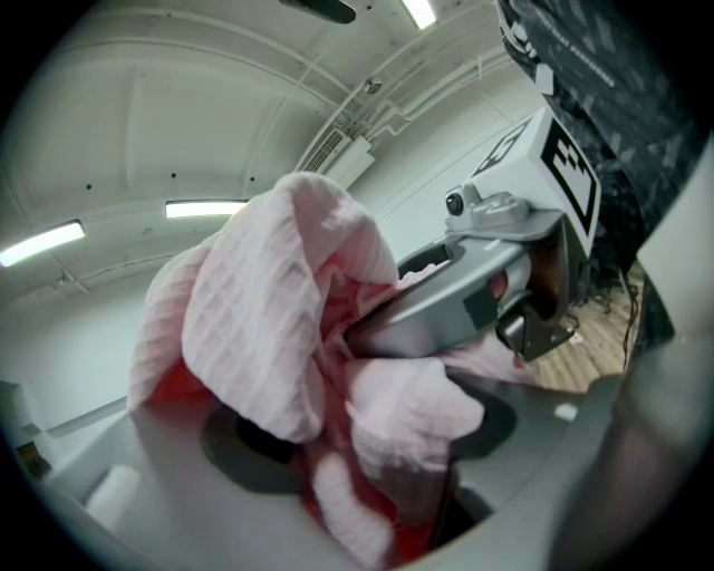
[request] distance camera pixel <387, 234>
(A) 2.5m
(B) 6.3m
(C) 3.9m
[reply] A
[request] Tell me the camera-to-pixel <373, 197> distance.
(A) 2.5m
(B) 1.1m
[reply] A
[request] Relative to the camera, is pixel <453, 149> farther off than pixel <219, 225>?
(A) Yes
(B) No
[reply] B
